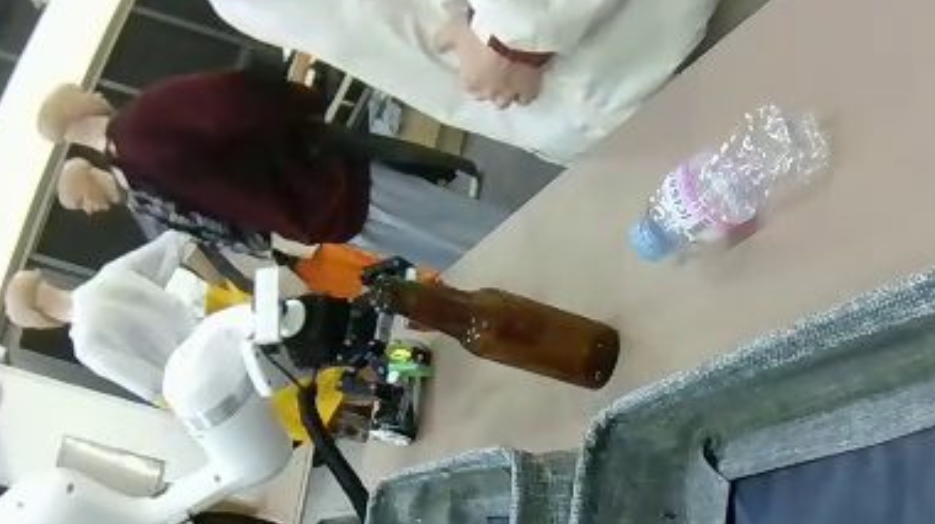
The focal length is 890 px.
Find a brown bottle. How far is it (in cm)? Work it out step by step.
Position in the image: (510, 330)
Edges: (378, 287), (614, 363)
Span in pixels = sqrt((614 - 378)**2 + (363 - 287)**2) = 248 px
True span ~ 19.0 cm
Distance = focal length * true span / span in pixels = 890 * 19.0 / 248 = 68.2 cm
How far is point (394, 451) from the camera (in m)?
1.176
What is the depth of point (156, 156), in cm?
217.1
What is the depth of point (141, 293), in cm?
264.4
